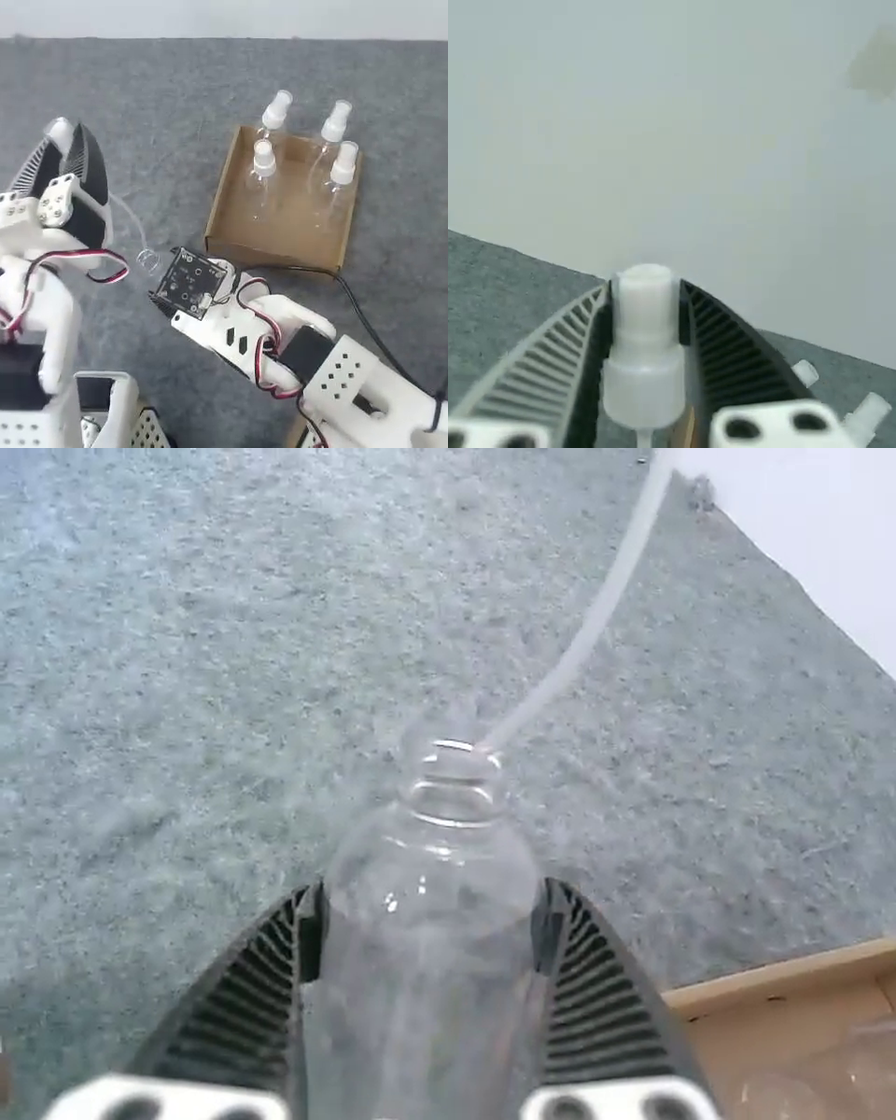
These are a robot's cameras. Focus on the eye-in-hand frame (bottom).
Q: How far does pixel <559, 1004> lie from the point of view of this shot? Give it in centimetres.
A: 9 cm.
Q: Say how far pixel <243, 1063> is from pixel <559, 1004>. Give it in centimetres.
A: 4 cm.
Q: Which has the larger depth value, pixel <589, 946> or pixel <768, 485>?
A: Pixel <768, 485>.
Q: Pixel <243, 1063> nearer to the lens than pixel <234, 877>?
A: Yes.
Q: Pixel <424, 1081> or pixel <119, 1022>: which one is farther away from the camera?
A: Pixel <119, 1022>.
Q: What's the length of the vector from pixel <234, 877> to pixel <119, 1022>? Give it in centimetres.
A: 6 cm.
